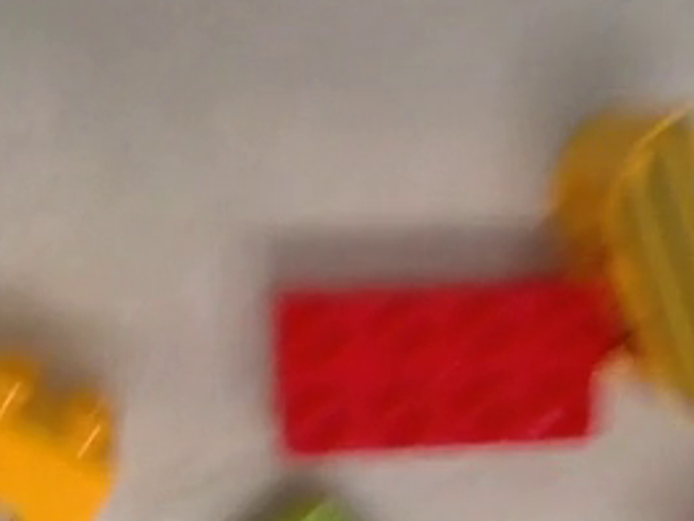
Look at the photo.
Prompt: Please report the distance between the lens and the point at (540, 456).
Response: about 22.4 centimeters

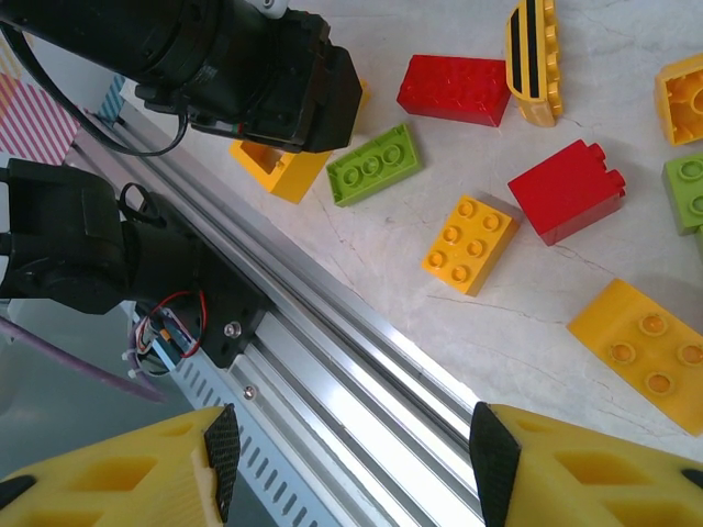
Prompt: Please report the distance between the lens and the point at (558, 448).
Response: about 6.9 centimeters

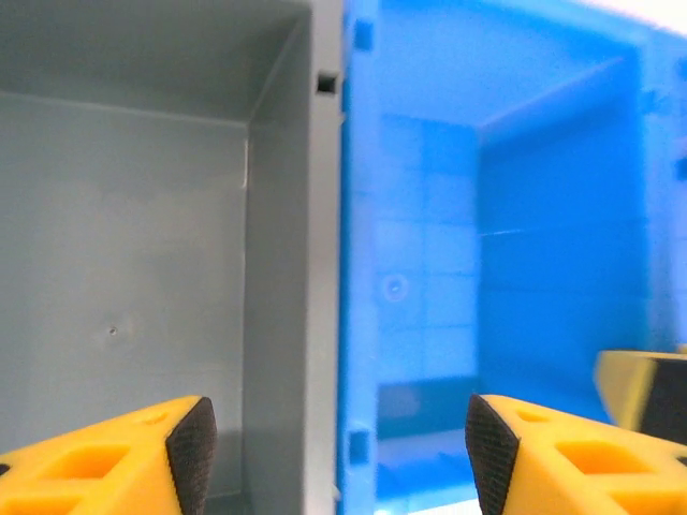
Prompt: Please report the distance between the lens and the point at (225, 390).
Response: about 22.4 centimeters

